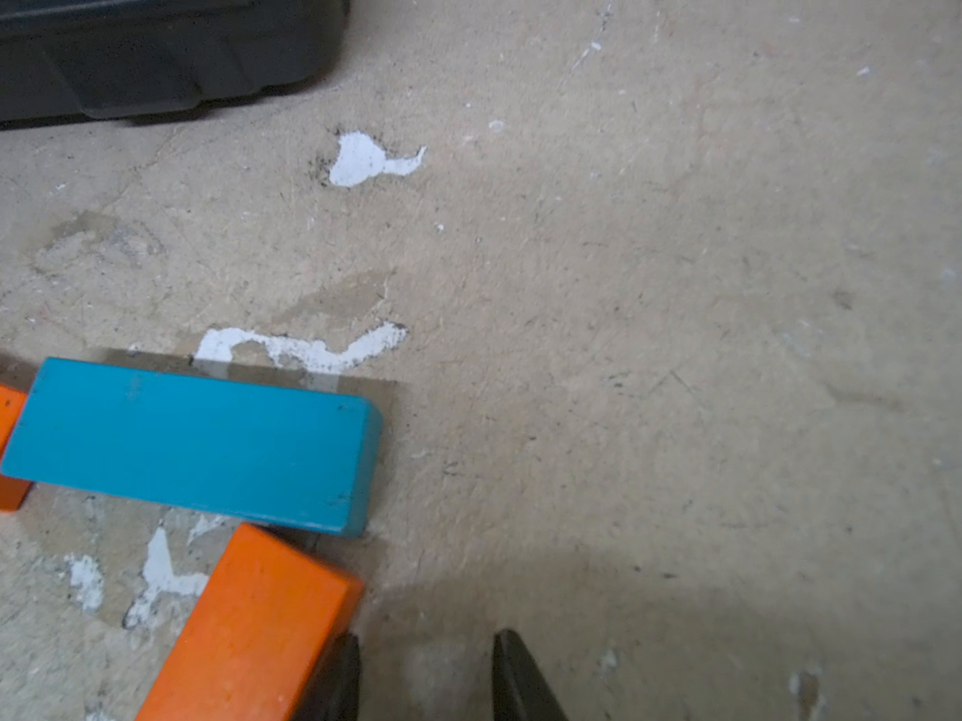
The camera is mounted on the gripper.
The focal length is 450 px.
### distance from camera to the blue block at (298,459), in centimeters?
10.2

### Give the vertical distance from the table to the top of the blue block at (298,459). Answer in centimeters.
1.5

